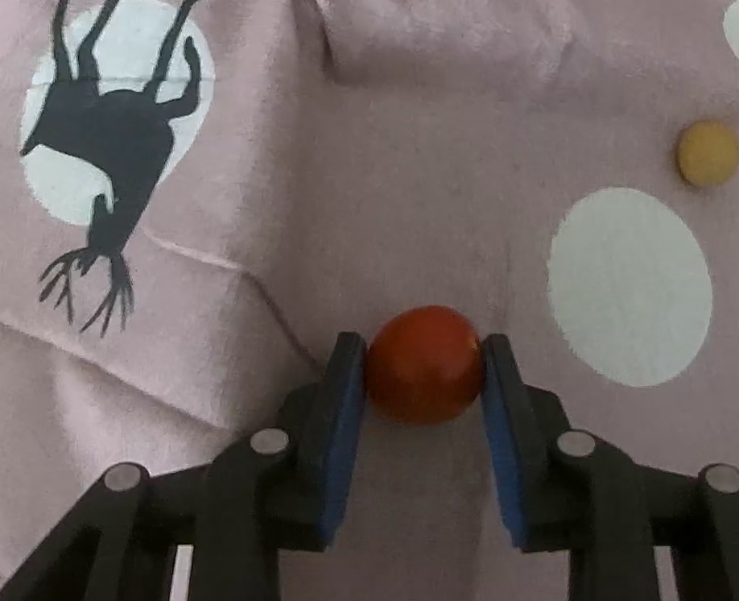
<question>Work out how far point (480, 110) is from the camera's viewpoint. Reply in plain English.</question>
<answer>Estimated at 15.4 centimetres.</answer>
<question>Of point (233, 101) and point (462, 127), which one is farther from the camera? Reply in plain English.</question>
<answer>The farther one is point (462, 127).</answer>
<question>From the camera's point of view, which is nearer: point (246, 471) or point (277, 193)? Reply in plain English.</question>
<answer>It looks like point (246, 471) is nearer.</answer>
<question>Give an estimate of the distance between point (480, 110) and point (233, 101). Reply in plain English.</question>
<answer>It's about 8.3 centimetres.</answer>
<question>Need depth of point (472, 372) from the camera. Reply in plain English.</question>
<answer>The depth is 11.2 centimetres.</answer>
